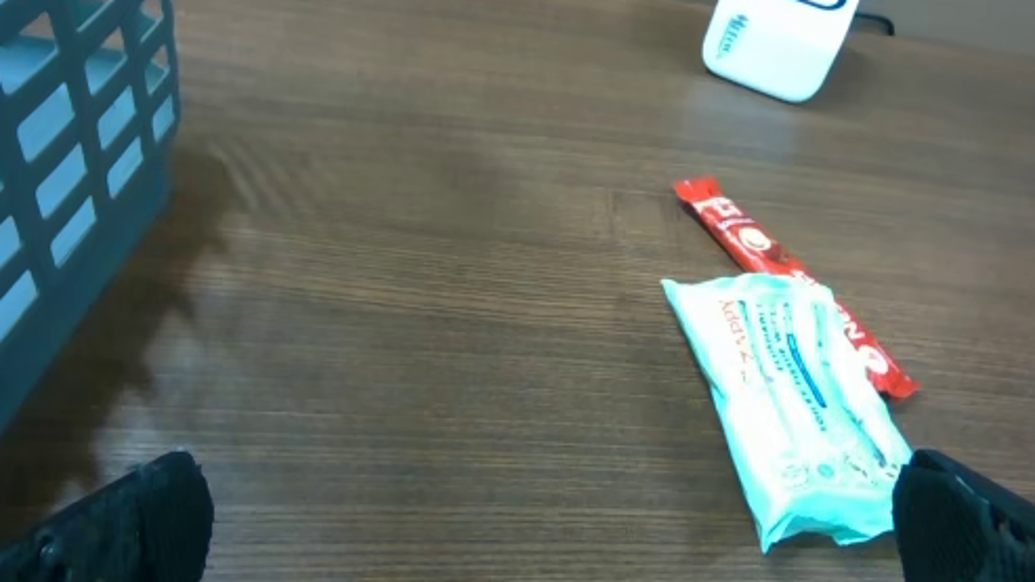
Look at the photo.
[request] Give me a length estimate for the pale blue packet. [cm]
[reply] 11.5 cm
[request] Let me know the depth of the grey basket. [cm]
[reply] 19.2 cm
[request] If I'm looking through this camera, how far away is the pale blue packet? [cm]
[reply] 25.4 cm
